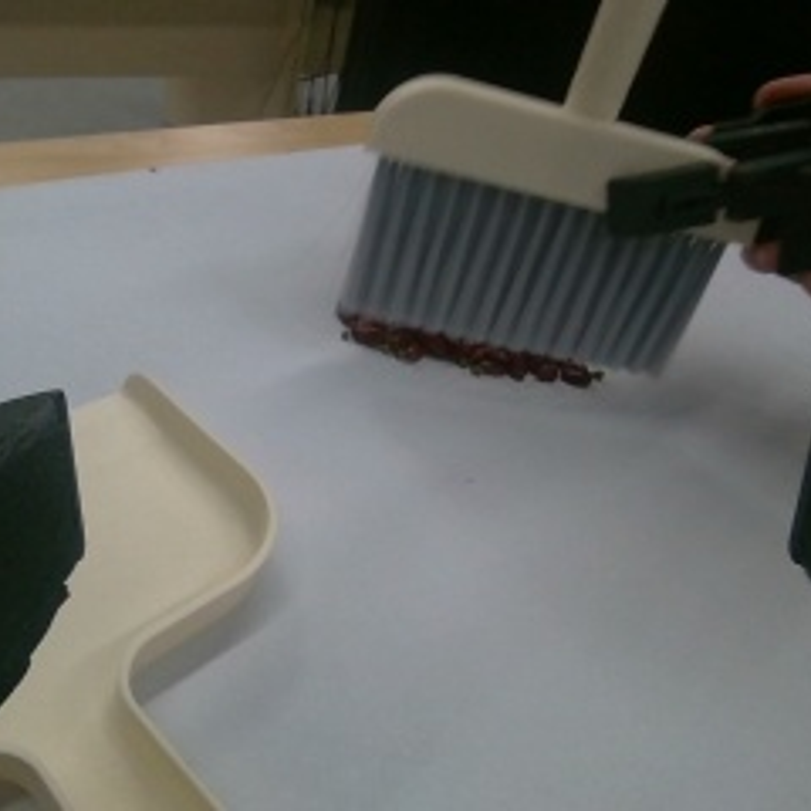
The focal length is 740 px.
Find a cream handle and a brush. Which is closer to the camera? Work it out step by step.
Cream handle: at (593, 89), depth ≈ 26.5 cm
Brush: at (498, 285), depth ≈ 30.5 cm
Compare the depths: 26.5 < 30.5
Answer: cream handle
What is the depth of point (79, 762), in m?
0.175
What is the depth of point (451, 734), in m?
0.204
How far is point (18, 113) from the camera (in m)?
1.425
